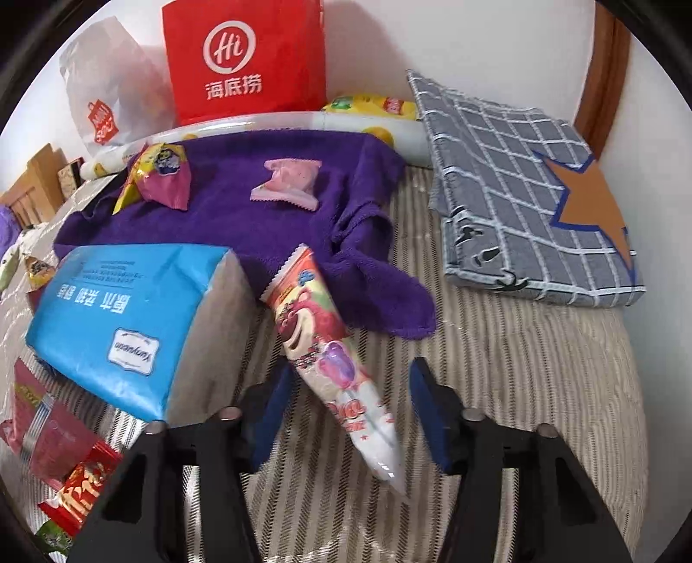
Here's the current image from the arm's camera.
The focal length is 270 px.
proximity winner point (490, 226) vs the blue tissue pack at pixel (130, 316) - the blue tissue pack at pixel (130, 316)
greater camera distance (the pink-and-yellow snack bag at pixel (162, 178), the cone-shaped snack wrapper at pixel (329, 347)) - the pink-and-yellow snack bag
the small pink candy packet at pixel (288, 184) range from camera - 8 inches
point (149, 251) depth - 4 inches
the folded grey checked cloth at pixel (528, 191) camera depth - 8 inches
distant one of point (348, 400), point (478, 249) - point (478, 249)
